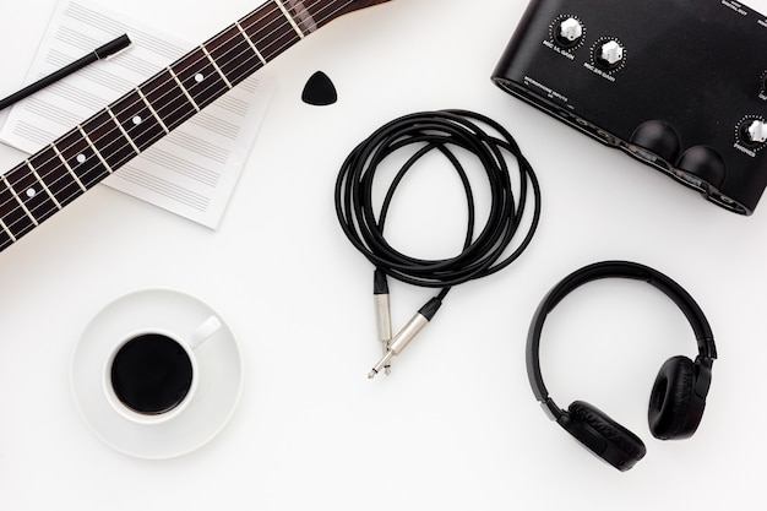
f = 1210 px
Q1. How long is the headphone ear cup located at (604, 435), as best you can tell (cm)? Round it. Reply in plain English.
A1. Along its longest axis, the headphone ear cup located at (604, 435) measures 7 centimeters.

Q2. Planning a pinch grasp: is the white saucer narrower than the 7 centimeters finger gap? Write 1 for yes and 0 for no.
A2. 0

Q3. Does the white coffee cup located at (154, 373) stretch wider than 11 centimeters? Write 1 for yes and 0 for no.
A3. 0

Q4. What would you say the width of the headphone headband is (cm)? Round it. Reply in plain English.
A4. The breadth of the headphone headband is about 14 centimeters.

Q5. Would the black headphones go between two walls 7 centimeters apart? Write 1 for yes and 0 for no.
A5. 0

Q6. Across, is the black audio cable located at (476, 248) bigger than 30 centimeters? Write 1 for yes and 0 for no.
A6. 0

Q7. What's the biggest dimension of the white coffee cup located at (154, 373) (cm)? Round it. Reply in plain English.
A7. Measured along its longest side, the white coffee cup located at (154, 373) is about 12 centimeters.

